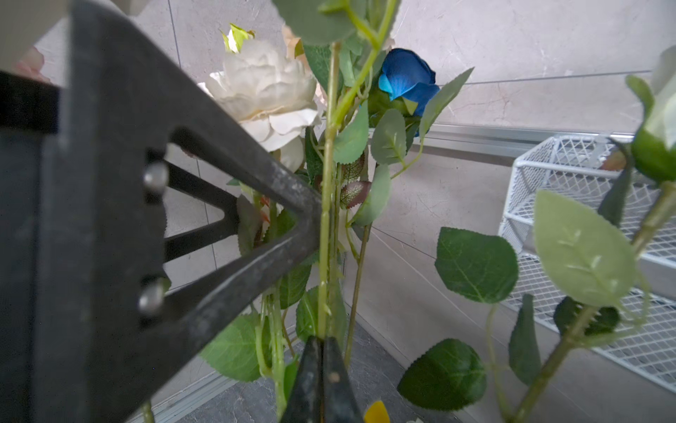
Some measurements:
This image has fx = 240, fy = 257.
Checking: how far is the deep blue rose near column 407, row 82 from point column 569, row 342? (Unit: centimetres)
About 16.0 centimetres apart.

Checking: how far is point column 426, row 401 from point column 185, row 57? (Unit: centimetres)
About 43.5 centimetres apart.

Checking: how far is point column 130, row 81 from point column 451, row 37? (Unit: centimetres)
About 39.7 centimetres apart.

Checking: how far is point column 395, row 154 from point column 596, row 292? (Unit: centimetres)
About 11.1 centimetres apart.

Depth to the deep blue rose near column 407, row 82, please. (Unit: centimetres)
Estimated at 16.7 centimetres.

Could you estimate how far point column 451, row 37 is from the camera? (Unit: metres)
0.318 metres or so.

